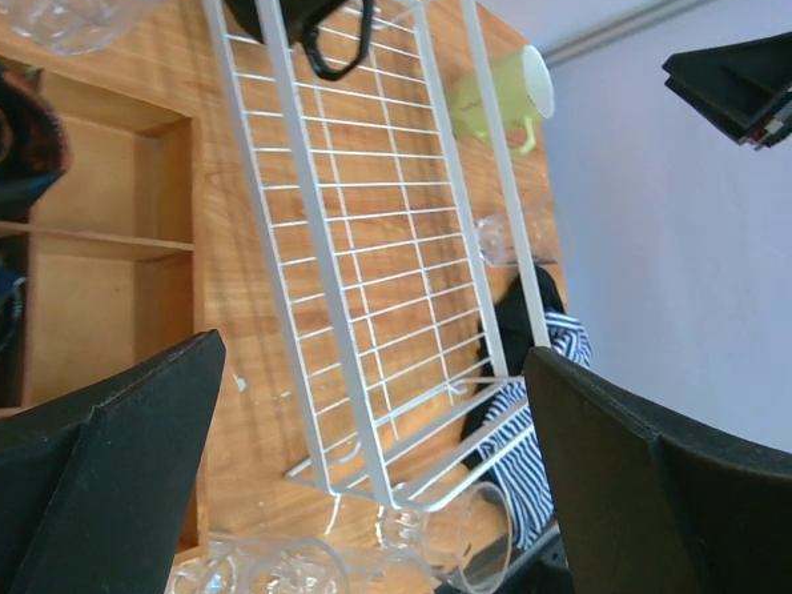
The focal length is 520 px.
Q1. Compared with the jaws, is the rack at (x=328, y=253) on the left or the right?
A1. Left

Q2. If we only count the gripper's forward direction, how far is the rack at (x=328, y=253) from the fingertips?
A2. About 124 millimetres

